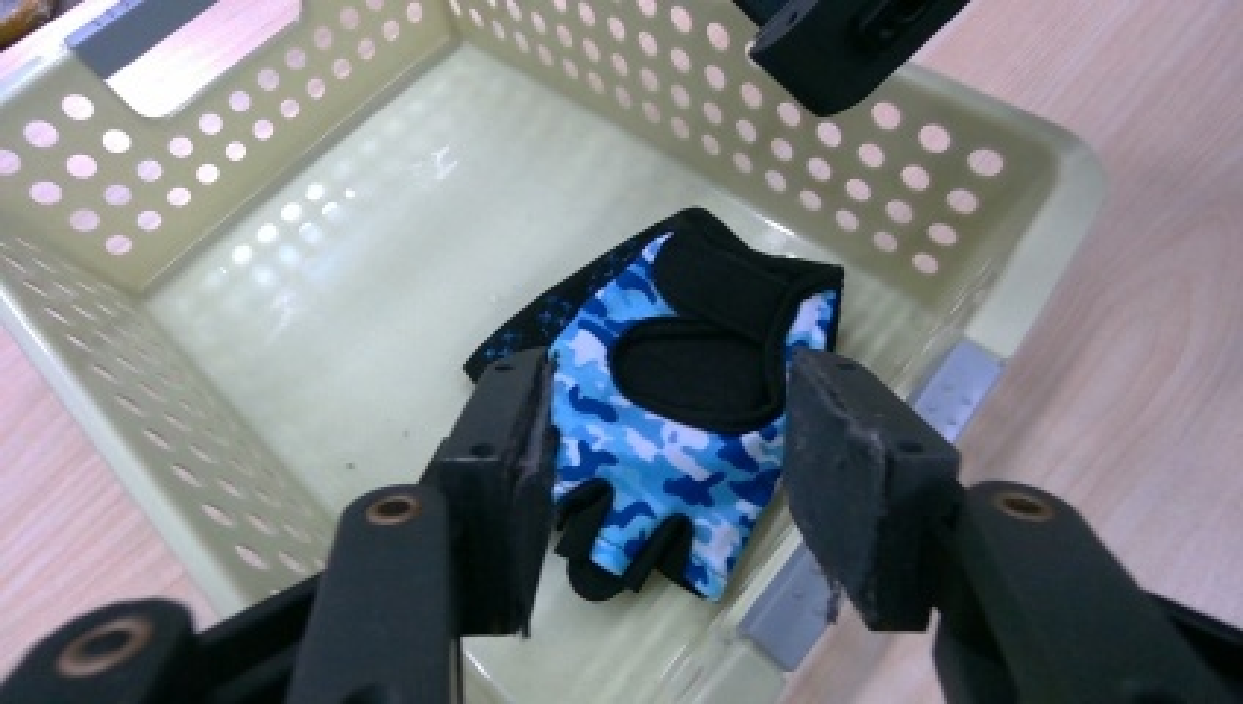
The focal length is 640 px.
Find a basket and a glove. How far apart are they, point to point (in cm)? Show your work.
Basket: at (274, 244), depth ≈ 27.5 cm
Glove: at (675, 327), depth ≈ 20.7 cm
Offset across the image ≈ 17.3 cm
Depth offset = 27.5 − 20.7 = 6.8 cm
Total distance = √(offset across the image² + depth offset²) = √(17.3² + 6.8²) = 18.6 cm
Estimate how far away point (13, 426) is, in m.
0.252
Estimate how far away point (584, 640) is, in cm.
19.3
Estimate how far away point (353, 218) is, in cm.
27.6
